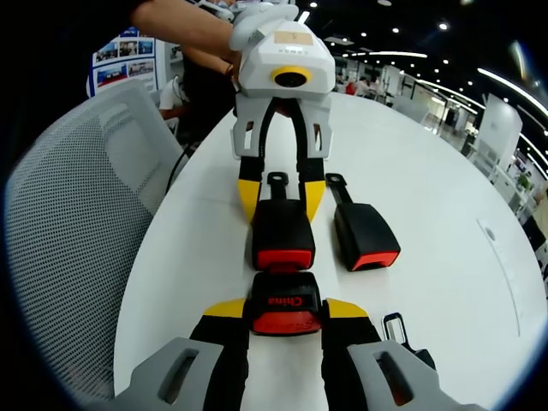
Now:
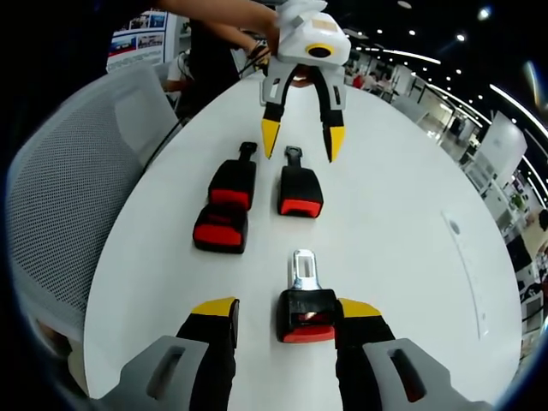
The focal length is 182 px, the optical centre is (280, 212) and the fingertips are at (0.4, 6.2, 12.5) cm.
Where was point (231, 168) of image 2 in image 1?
[267, 215]
